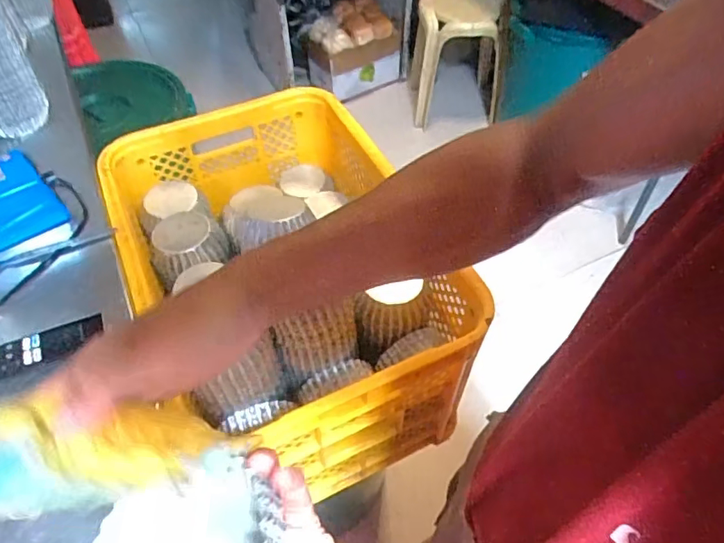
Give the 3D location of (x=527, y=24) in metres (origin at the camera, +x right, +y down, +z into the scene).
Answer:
(0.504, -0.751, 1.610)

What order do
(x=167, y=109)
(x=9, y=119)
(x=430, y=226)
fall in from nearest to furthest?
(x=430, y=226) < (x=9, y=119) < (x=167, y=109)

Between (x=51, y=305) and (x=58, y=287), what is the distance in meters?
0.023

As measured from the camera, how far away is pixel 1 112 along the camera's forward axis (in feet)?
2.399

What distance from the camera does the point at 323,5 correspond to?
7.779ft

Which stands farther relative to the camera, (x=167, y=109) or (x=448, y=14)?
(x=448, y=14)

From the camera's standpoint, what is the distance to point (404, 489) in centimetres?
120.8

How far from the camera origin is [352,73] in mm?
2168

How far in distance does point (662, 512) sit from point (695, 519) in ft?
0.052

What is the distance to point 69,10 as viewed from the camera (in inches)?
61.85

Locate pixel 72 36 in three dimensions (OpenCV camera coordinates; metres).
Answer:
(-0.886, -0.720, 1.620)

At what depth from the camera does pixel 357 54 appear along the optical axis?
6.964 feet

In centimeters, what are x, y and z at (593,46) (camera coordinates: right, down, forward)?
(71.3, -69.4, 163.4)

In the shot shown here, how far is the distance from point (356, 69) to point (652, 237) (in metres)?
2.080

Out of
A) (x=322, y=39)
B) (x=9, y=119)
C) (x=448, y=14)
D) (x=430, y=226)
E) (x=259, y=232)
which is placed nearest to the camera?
(x=430, y=226)

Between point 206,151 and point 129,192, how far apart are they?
0.136 metres

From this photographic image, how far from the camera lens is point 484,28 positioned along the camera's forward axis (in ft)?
6.075

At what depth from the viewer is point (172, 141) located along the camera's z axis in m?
0.807

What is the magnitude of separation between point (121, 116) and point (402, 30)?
1.184 metres

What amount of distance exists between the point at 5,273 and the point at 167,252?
0.589 ft

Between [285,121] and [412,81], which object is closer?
[285,121]

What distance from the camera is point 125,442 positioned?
263mm
